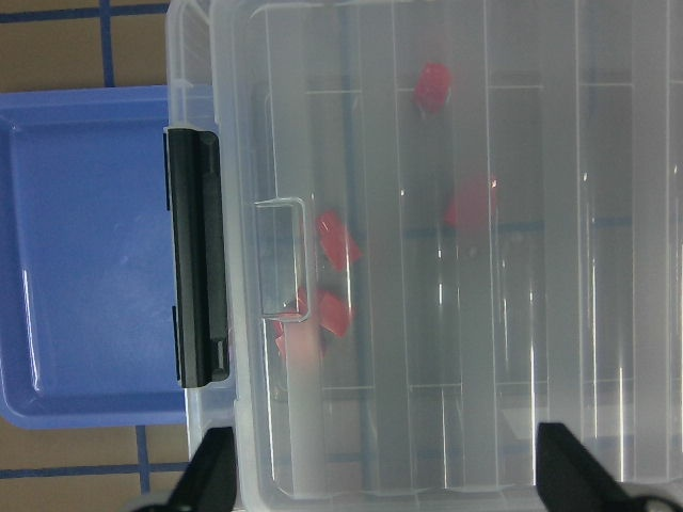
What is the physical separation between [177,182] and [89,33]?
0.279 m

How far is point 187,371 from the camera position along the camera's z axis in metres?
0.333

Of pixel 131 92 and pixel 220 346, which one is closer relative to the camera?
pixel 220 346

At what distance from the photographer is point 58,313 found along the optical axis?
51.1cm

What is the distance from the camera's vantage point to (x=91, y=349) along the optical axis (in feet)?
1.686

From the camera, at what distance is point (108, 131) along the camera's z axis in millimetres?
494

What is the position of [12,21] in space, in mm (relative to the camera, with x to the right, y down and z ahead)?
(-334, -238, 493)

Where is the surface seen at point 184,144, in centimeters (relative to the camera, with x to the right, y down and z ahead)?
(-10.5, -7.5, 32.5)

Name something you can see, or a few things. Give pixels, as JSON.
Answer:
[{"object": "red blocks", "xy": [336, 239]}]

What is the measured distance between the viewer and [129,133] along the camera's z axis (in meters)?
0.495

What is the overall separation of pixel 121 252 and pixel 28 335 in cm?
13.2

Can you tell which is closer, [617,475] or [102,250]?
[617,475]

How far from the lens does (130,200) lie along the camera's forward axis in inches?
19.72

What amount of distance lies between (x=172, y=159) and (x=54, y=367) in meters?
0.322

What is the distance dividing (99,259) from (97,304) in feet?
0.153

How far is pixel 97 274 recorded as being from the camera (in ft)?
1.665

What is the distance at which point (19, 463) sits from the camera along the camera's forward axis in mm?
528
